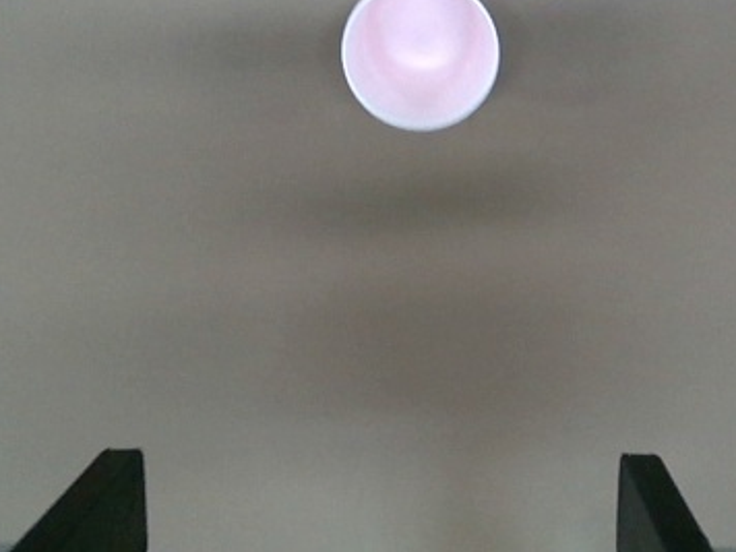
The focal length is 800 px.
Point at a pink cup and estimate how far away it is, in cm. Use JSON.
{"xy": [418, 36], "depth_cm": 43.3}
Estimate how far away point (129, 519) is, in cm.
14.4
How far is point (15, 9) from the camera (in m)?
0.460
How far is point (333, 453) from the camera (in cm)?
57.6
